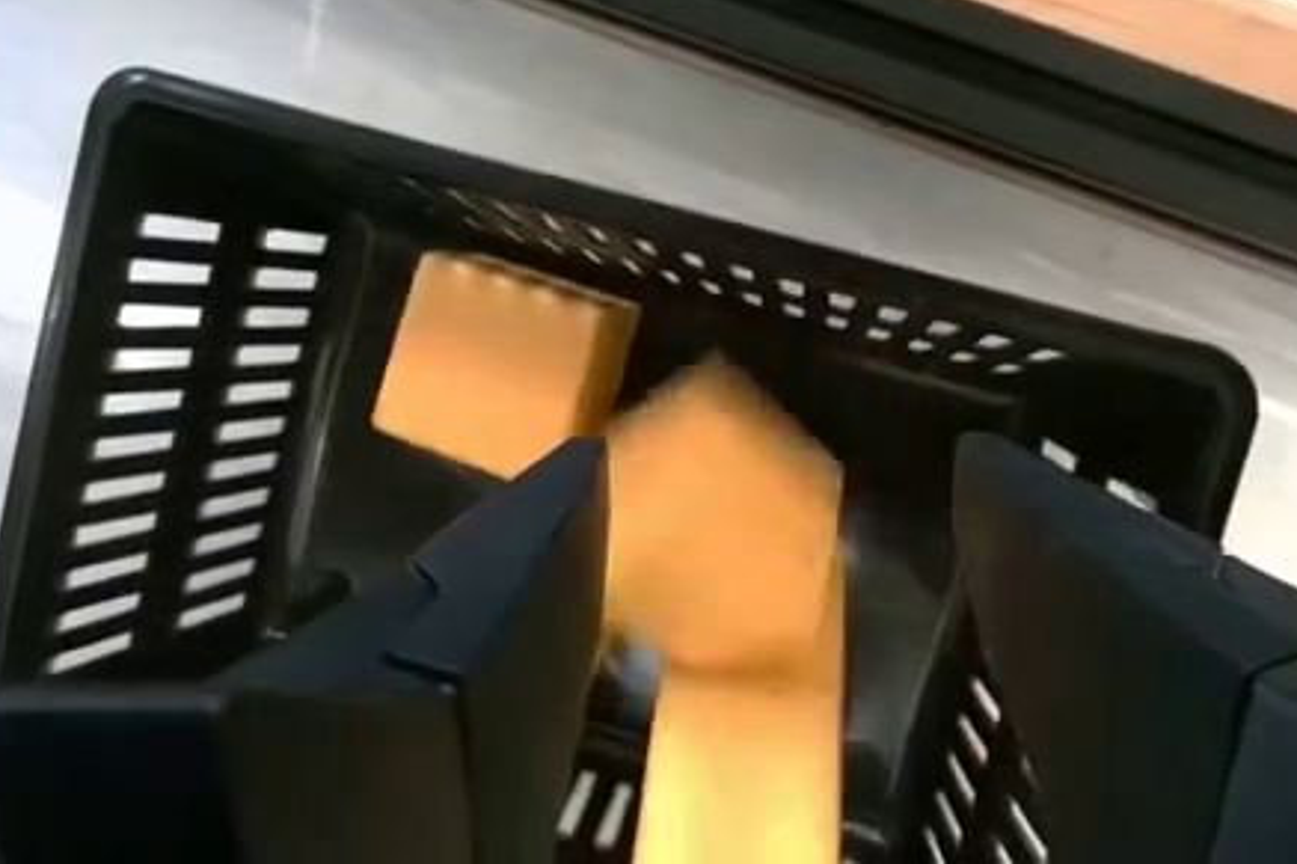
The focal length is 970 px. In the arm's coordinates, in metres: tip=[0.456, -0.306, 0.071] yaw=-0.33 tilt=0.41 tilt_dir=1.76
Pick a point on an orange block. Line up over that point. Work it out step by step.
Orange block: pixel (725, 577)
Going straight down, the gripper lands at: (846, 426)
Gap right in the picture ≈ -0.015 m
Gap up in the picture ≈ -0.018 m
Picture right, in the arm's axes = (cos(yaw), sin(yaw)) = (cos(-0.33), sin(-0.33)) = (0.946, -0.324)
Picture up, in the arm's axes = (-sin(yaw), cos(yaw)) = (0.324, 0.946)
Move = gap right · picture right + gap up · picture up = -0.015 · (0.946, -0.324) + (-0.018) · (0.324, 0.946) = (-0.020, -0.012) m
Target = tip + move = (0.456, -0.306) + (-0.020, -0.012) = (0.436, -0.318) m
Length of the move = √((-0.020)² + (-0.012)²) = 0.023 m
Lined up to begin with (within 0.02 m)? 0.023 ≥ 0.02, so no
